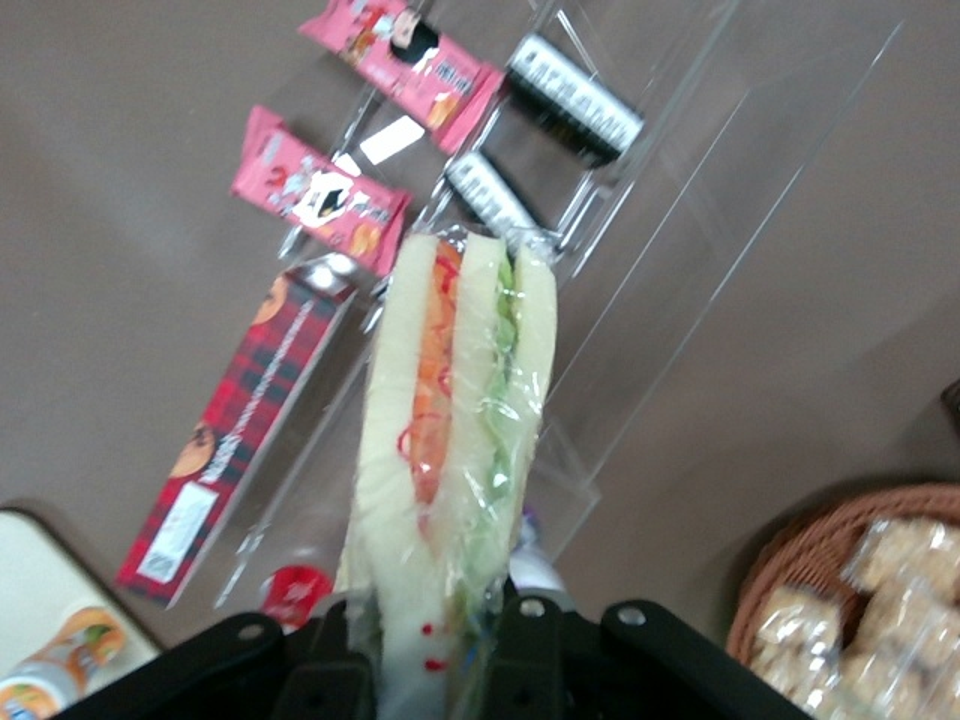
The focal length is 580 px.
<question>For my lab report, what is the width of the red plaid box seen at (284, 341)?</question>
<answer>About 1.6 in</answer>
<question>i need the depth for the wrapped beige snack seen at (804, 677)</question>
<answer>About 18.1 in</answer>
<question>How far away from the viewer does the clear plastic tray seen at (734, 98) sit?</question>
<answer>About 17.0 in</answer>
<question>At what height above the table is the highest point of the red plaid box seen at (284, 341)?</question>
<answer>About 4.4 in</answer>
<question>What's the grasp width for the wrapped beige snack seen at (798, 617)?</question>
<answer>About 2.4 in</answer>
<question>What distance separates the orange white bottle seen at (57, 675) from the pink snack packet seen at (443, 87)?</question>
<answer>About 19.8 in</answer>
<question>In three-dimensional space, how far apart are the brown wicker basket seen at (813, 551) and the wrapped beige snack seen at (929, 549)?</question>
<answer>About 4.3 in</answer>
